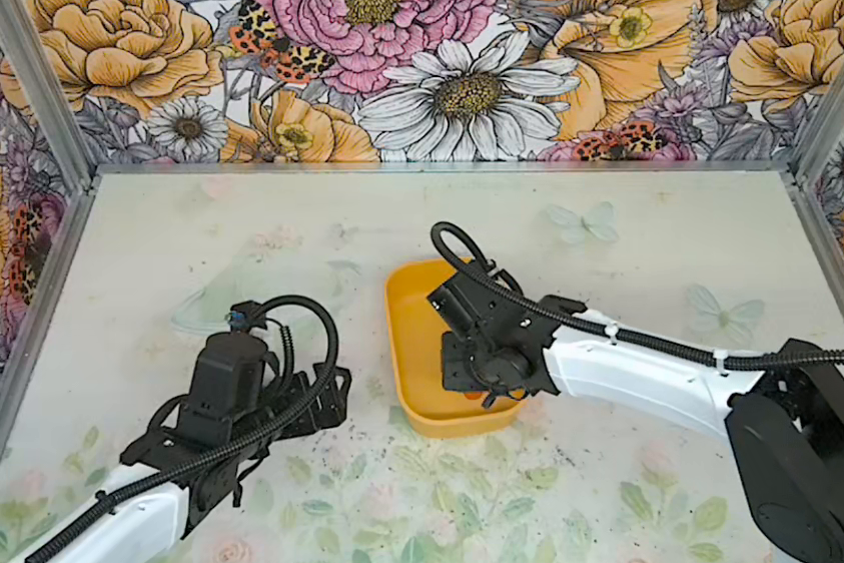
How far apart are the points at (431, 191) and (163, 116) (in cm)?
44.0
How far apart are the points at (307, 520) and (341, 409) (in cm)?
17.5
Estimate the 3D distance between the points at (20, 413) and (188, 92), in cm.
51.3
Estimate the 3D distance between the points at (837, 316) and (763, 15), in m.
0.437
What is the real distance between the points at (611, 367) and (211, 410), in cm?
34.2
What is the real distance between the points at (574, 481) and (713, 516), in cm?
16.1
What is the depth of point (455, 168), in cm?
128.0
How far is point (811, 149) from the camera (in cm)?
123.1
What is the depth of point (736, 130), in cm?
123.5
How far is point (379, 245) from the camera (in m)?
1.144
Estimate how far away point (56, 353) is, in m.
1.028
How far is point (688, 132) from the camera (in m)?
1.243
